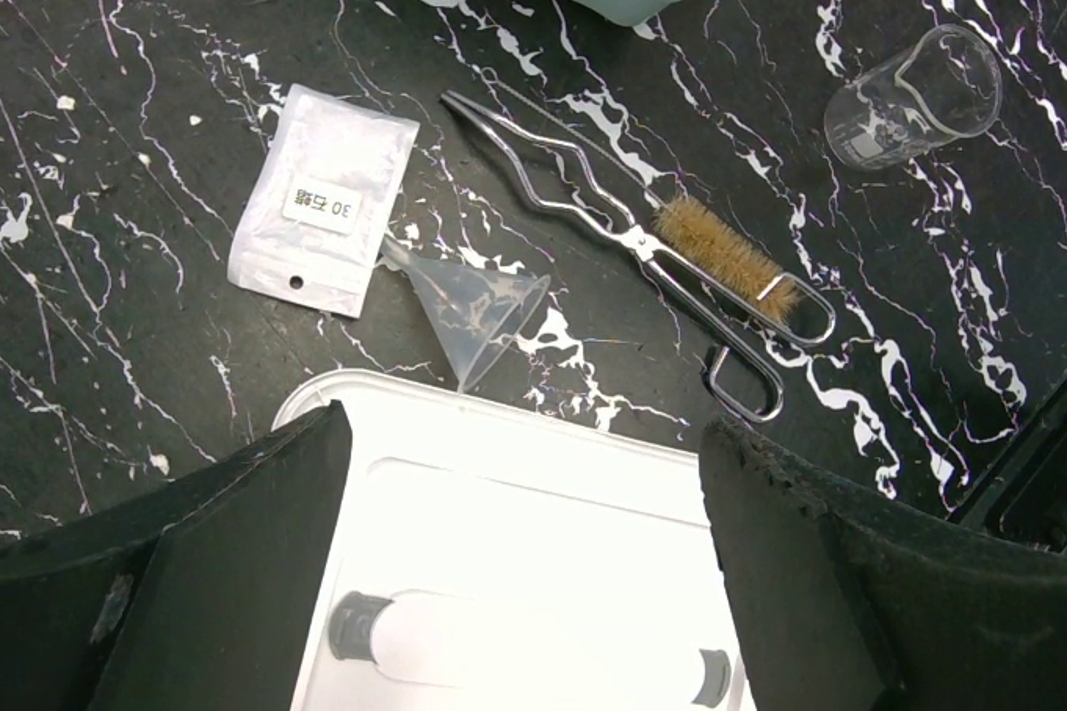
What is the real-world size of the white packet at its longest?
3.6 inches
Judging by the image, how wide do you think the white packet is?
2.3 inches
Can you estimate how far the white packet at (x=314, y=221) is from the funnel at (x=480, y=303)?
3.2 inches
